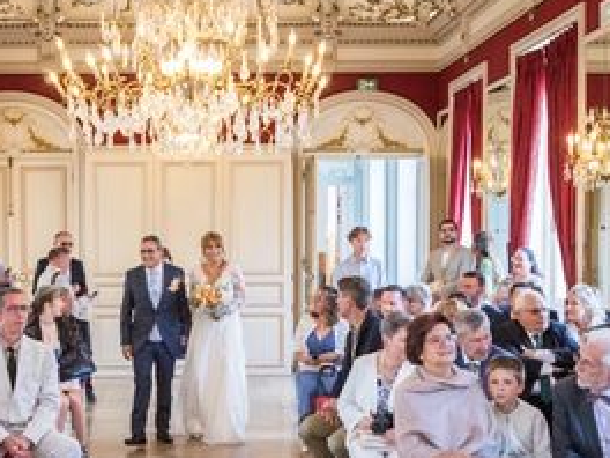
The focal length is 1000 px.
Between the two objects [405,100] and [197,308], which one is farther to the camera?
[405,100]

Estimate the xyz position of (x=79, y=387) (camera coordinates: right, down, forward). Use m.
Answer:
(-1.53, 1.07, 6.65)

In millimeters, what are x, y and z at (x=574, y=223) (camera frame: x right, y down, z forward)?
(1917, -32, 7450)

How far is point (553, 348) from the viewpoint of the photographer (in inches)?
229

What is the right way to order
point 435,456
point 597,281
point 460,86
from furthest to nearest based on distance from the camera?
point 460,86 → point 597,281 → point 435,456

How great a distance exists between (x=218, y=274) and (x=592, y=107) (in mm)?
2864

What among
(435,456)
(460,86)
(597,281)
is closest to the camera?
(435,456)

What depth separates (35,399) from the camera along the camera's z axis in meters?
5.15

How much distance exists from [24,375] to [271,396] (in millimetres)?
5014

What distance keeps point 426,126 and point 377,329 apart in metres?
6.36

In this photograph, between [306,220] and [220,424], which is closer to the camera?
[220,424]

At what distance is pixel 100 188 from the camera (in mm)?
11230

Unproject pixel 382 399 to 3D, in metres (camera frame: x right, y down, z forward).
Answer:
(0.38, 0.85, 5.06)

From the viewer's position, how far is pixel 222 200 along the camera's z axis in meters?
11.4

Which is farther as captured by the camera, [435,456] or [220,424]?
[220,424]

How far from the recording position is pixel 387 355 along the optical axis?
5.02 m

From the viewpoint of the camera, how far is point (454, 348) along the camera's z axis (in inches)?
162

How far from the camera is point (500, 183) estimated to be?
970cm

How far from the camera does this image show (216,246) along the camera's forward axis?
7.44 metres

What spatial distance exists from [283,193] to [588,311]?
576cm

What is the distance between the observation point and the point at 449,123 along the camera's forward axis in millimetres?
11318

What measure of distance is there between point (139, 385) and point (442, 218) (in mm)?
5020

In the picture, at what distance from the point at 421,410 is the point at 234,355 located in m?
3.59
